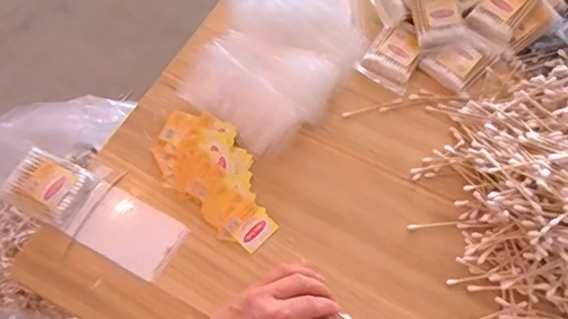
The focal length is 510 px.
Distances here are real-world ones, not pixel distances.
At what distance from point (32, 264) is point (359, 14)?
0.418 metres

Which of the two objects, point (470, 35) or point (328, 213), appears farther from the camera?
point (470, 35)

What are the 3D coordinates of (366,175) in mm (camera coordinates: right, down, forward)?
(82, 16, 510)

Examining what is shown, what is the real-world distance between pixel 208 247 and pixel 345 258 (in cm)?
13.0

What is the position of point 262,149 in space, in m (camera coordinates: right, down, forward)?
(-0.022, -0.010, 0.517)

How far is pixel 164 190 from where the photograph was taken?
50.4cm

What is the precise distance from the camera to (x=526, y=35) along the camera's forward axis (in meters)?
0.564

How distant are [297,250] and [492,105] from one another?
0.824 feet

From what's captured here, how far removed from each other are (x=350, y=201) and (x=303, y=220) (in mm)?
50

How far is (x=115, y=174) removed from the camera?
1.677ft

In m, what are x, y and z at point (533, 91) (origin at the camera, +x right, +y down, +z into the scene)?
(0.255, -0.069, 0.522)

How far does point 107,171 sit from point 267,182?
0.525ft

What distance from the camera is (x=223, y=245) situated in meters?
0.481

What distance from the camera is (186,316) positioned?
1.529 feet

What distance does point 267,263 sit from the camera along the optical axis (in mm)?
479

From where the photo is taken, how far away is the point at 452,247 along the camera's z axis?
480 mm

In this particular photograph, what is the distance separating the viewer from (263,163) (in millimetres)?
513

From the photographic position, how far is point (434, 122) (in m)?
0.540

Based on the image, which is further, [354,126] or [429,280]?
[354,126]

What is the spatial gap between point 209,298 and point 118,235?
107 mm
